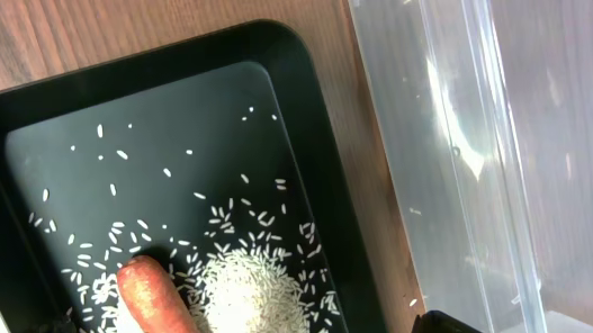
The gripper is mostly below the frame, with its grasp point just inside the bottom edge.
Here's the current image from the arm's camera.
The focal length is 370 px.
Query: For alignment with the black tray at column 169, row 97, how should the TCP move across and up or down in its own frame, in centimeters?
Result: left by 4.3 and up by 3.4
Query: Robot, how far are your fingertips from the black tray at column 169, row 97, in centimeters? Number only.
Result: 15.8
